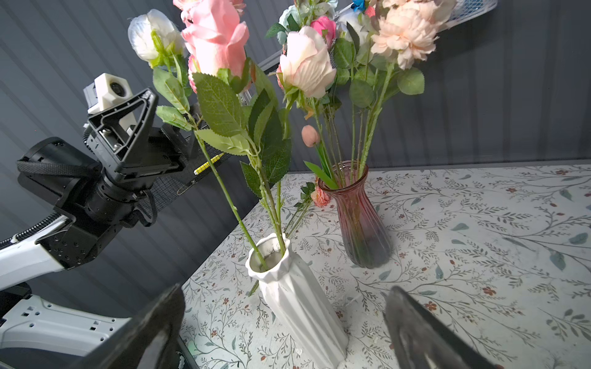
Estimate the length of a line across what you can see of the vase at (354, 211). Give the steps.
Physical size ≈ 22.6 cm
Opposite edges: (338, 164), (373, 267)
Size in pixels = sqrt((373 - 338)^2 + (267 - 164)^2) = 109 px
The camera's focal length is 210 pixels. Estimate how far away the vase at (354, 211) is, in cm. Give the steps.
Distance from the camera = focal length * physical size / size in pixels = 210 * 22.6 / 109 = 43.5 cm
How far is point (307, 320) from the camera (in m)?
0.294
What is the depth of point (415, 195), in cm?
56.7
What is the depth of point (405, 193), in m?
0.585
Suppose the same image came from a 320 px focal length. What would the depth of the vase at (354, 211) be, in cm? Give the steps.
Distance from the camera = focal length * physical size / size in pixels = 320 * 22.6 / 109 = 66.3 cm
